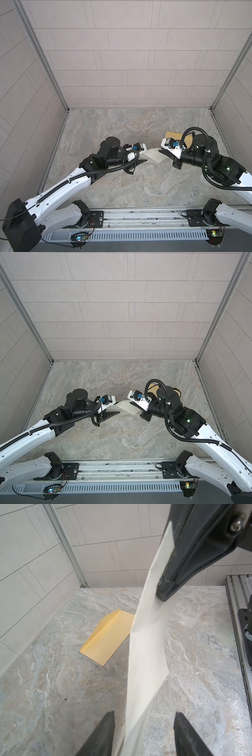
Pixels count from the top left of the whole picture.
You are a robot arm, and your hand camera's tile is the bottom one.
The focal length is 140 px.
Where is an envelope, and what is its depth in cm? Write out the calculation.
Position in the image: (107, 636)
Edge pixels: (91, 659), (126, 611)
Size in the image = sqrt((126 - 91)^2 + (659 - 611)^2) = 59 px
Real size ≈ 21.8 cm
Distance from the camera = focal length * real size / size in the image = 140 * 21.8 / 59 = 51.7 cm
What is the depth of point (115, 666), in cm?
41.8
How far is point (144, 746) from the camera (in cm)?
28.5
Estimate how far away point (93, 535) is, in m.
0.626
